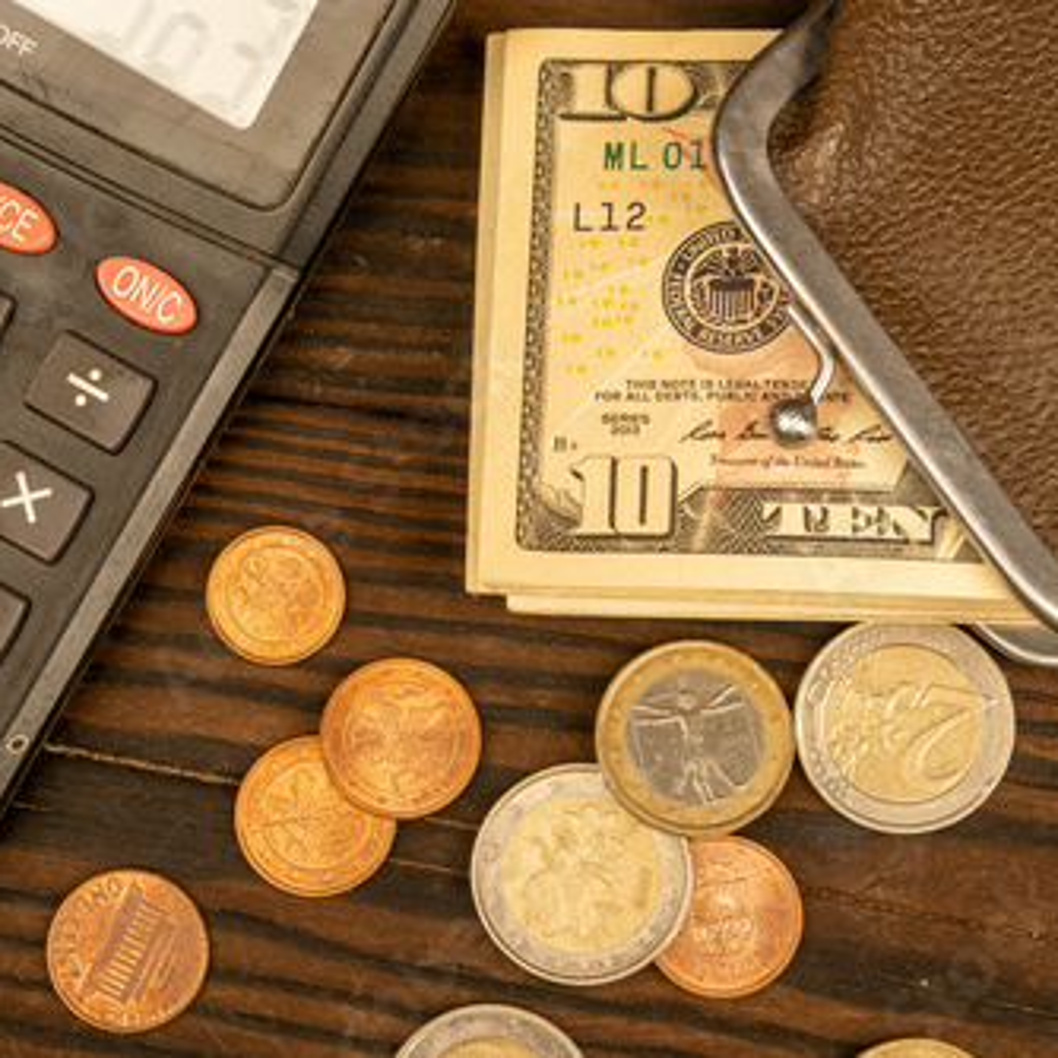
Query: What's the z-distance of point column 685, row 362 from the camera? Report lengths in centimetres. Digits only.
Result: 23.0
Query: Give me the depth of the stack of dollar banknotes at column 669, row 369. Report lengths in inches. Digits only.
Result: 9.0
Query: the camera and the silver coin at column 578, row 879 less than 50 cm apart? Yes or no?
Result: Yes.
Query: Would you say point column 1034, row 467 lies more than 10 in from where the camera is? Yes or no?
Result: No.
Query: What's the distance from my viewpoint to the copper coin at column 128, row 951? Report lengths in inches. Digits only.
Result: 9.1
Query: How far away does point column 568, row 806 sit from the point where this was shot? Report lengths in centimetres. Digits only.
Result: 23.4
